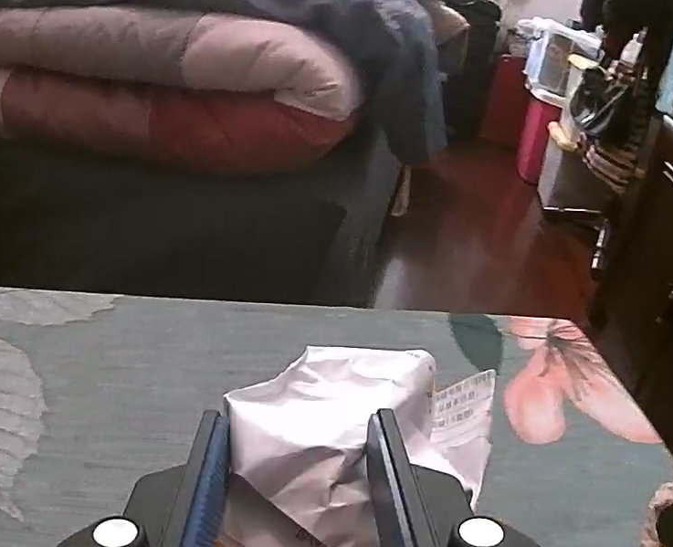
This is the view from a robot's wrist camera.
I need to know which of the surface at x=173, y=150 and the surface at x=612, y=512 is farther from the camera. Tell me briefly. The surface at x=173, y=150, by depth.
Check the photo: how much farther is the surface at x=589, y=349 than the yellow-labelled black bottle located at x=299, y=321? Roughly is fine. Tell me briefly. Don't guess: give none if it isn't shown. none
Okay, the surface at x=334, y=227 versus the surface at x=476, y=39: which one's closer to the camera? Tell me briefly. That would be the surface at x=334, y=227.
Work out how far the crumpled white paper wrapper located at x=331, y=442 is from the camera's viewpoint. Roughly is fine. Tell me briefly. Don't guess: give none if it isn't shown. 11 centimeters from the camera.
